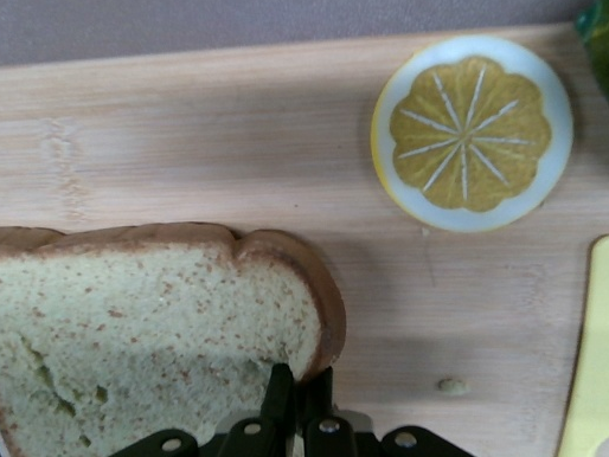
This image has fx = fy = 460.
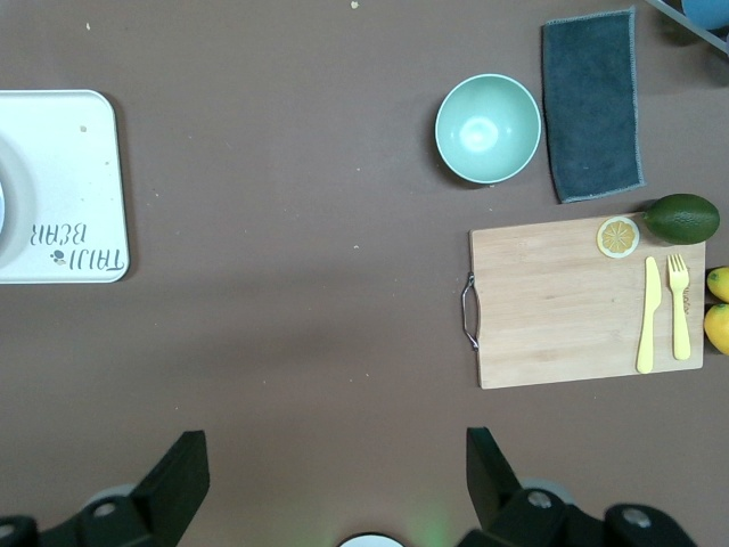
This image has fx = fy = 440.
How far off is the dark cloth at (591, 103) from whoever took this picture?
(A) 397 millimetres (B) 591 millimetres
(B)
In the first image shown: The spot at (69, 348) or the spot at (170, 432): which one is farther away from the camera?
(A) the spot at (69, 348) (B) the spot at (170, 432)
(A)
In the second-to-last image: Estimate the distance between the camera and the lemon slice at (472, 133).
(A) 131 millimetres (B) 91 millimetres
(A)
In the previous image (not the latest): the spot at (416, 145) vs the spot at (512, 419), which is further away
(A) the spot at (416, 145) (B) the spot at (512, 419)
(B)
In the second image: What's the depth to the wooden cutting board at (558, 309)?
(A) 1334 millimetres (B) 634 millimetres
(B)
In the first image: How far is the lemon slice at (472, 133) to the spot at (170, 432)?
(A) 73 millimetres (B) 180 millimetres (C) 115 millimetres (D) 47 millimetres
(C)
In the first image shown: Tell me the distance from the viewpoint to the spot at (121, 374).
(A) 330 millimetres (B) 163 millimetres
(B)
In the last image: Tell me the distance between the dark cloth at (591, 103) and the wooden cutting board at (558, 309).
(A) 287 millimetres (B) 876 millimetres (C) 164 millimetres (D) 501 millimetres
(A)
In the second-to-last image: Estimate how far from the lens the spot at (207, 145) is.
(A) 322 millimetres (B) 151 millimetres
(B)
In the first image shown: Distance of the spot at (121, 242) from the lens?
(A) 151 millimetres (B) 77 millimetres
(A)
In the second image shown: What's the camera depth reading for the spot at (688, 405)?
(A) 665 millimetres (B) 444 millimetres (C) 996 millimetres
(A)
